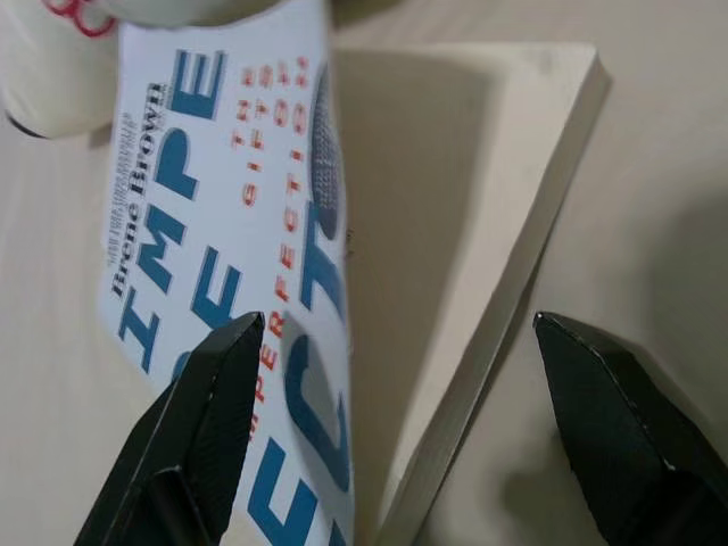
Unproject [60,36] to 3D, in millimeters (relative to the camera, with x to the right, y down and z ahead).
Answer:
(-133, -102, 203)

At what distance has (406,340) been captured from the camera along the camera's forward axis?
0.350 ft

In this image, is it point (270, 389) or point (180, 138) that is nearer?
point (270, 389)

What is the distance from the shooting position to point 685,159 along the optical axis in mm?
91

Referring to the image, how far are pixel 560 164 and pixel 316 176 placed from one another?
5.5cm

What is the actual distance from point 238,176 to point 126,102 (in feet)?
0.32

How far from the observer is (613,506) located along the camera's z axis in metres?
0.08

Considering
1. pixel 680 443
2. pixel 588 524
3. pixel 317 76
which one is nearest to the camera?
pixel 680 443

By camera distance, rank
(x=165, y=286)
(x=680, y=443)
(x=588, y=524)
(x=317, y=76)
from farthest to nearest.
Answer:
(x=165, y=286) > (x=317, y=76) > (x=588, y=524) > (x=680, y=443)

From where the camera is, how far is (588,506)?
0.08 meters

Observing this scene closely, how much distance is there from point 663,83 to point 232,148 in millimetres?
112

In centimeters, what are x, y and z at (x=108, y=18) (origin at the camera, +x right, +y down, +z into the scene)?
(-10.4, -10.2, 18.9)

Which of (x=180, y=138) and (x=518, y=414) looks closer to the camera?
(x=518, y=414)

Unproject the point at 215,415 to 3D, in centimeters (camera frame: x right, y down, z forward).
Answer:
(-2.4, 2.4, 7.5)

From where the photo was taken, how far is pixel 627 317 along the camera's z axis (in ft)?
0.30

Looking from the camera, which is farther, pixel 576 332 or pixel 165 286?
pixel 165 286

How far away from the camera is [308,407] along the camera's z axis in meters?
0.10

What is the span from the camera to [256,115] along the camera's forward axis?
0.437 feet

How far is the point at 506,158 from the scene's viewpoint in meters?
0.11

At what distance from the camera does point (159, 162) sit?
173mm

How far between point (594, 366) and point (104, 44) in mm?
229

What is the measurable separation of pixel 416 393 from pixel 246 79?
0.10 m

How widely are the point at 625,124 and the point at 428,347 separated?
6.4 centimetres
